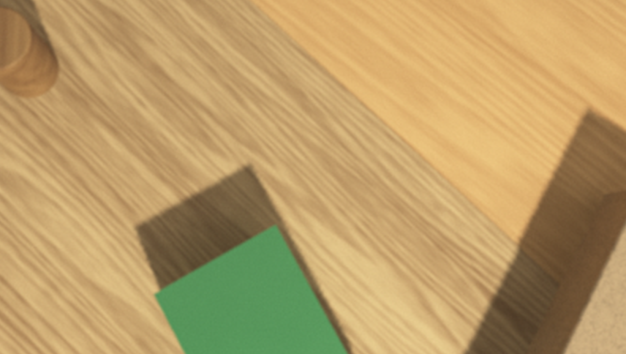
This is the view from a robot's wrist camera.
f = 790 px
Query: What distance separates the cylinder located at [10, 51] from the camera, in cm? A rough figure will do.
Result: Around 30 cm.
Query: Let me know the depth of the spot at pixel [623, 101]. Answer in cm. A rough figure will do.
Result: Around 38 cm.
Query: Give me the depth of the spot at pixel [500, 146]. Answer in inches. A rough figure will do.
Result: Around 15 in.
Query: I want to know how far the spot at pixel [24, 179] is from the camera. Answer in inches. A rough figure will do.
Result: Around 14 in.
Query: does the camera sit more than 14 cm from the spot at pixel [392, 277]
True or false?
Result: True.
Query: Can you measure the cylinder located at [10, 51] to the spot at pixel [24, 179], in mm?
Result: Around 67 mm.
